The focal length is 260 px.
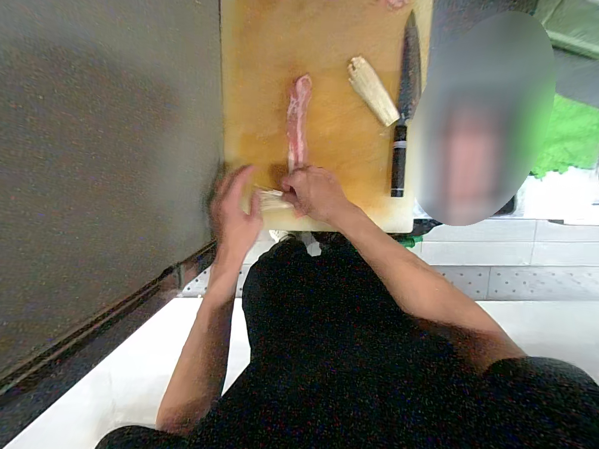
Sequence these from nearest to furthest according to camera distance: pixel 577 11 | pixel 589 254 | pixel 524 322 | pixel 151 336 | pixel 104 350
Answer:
pixel 104 350, pixel 577 11, pixel 589 254, pixel 524 322, pixel 151 336

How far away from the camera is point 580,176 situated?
109.0 centimetres

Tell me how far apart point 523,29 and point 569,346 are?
1.65 metres

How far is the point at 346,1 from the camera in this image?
0.50 metres

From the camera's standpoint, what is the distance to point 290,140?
0.53 metres

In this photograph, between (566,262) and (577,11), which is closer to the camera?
(577,11)

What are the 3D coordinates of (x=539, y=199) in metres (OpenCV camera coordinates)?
(1.148, -0.119, 1.257)

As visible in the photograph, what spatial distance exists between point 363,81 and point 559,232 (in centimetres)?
140.4

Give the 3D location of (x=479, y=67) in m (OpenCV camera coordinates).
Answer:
(0.451, -0.395, 0.657)

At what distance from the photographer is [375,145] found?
538mm

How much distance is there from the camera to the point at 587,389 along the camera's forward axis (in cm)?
23.9

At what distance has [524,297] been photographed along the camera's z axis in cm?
144.2

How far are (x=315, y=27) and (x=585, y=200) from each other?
1314 mm

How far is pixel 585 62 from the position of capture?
0.52 meters

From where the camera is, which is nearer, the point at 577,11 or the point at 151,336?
the point at 577,11

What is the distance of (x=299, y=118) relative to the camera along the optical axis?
522 millimetres

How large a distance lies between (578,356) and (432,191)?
1429 millimetres

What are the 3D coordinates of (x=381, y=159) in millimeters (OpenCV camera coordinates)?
(168, -133, 537)

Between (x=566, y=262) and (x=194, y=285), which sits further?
(x=566, y=262)

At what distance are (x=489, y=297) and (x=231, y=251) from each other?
154.5 centimetres

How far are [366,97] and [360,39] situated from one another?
121mm

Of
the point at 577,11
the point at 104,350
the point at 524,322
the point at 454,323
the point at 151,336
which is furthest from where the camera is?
the point at 151,336

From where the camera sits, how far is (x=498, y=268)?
55.31 inches
